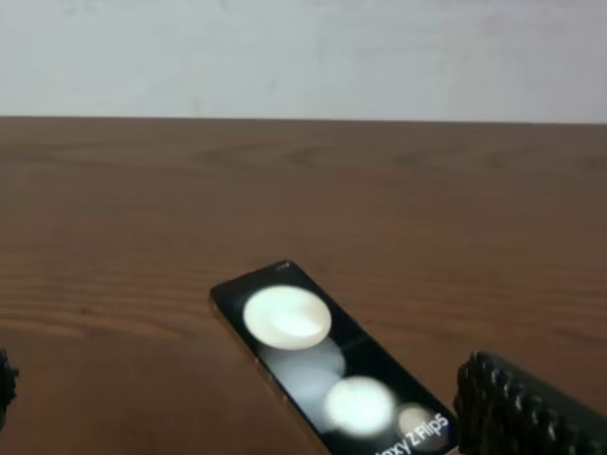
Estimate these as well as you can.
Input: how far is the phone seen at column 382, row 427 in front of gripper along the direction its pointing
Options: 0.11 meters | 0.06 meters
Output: 0.11 meters
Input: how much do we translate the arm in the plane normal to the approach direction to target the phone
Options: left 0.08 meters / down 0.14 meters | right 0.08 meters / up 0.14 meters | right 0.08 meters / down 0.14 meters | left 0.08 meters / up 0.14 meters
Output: right 0.08 meters / down 0.14 meters
